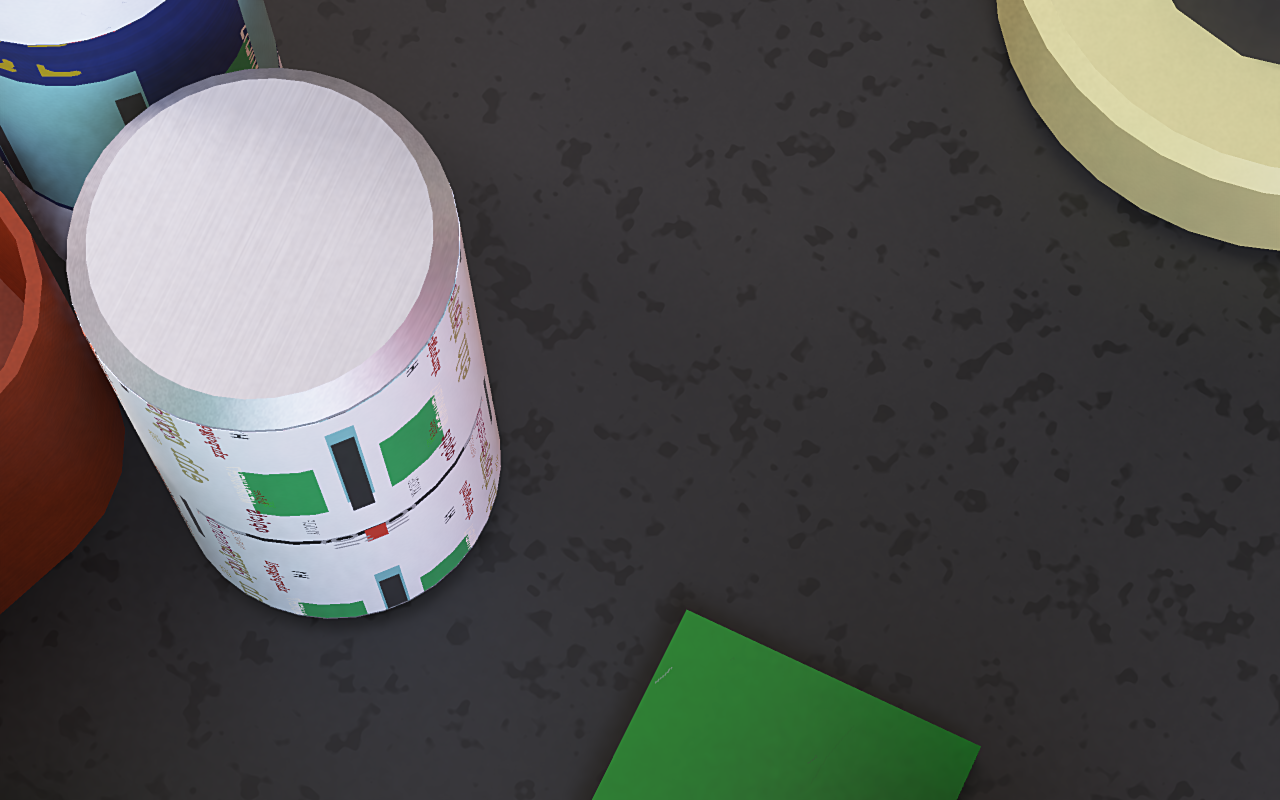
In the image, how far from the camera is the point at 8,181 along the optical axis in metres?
0.62

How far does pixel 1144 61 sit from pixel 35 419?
0.23 metres

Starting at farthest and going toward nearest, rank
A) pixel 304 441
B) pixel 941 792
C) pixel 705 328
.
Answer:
pixel 705 328 → pixel 941 792 → pixel 304 441

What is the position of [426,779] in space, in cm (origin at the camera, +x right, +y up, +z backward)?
(-4.2, -7.5, -57.4)

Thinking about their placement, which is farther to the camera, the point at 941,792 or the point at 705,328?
the point at 705,328

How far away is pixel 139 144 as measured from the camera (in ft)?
1.60

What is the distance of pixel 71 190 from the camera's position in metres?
0.56

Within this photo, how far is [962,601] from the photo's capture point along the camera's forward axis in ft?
1.92

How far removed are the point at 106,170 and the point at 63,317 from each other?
62 mm

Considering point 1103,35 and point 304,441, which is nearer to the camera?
point 304,441

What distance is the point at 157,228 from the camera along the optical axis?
483 millimetres

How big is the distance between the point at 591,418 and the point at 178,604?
9.2 cm

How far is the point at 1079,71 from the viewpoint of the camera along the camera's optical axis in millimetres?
589

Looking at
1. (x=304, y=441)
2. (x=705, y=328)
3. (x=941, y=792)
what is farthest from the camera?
(x=705, y=328)

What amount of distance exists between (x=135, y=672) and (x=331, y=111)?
0.15 metres

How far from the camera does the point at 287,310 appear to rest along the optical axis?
0.48 m

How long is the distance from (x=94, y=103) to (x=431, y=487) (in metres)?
0.09

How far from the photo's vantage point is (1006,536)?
0.59 m

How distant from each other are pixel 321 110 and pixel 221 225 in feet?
0.09

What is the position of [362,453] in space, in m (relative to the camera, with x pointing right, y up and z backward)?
(-0.048, -0.009, -0.497)

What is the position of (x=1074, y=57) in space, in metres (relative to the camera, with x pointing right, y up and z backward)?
(0.088, 0.070, -0.589)

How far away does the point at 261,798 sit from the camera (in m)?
0.57

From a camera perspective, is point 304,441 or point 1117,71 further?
point 1117,71
